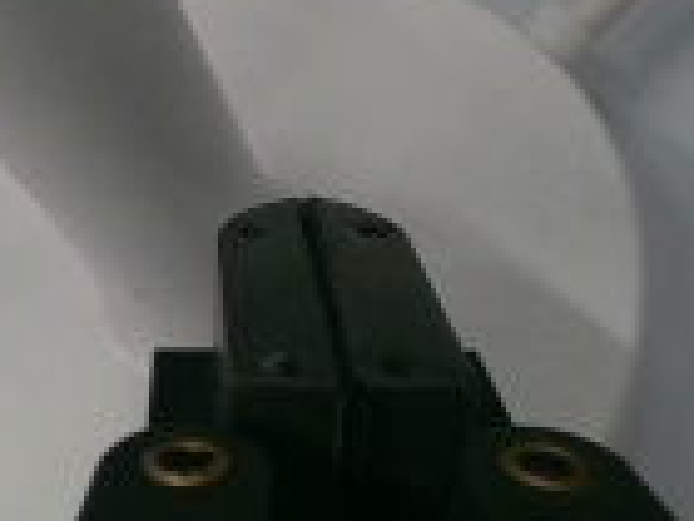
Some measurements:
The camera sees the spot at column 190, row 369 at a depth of 0.090 meters.
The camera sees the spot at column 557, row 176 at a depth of 0.130 meters.
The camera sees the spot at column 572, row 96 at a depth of 0.136 meters.
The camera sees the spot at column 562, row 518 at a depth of 0.068 meters.
